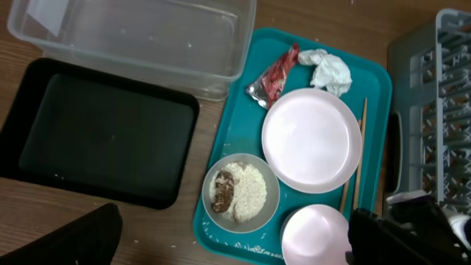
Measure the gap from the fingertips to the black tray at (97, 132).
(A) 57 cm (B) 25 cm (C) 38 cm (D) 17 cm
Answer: (C)
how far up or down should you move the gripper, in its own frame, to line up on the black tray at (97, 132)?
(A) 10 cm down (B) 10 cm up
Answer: (A)
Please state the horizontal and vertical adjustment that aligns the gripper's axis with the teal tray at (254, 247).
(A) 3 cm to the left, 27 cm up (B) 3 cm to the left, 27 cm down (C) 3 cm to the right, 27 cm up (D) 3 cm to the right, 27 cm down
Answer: (D)
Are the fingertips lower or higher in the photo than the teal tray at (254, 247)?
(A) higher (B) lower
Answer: (A)
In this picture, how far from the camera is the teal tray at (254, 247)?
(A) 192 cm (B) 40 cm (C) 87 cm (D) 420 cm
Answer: (B)
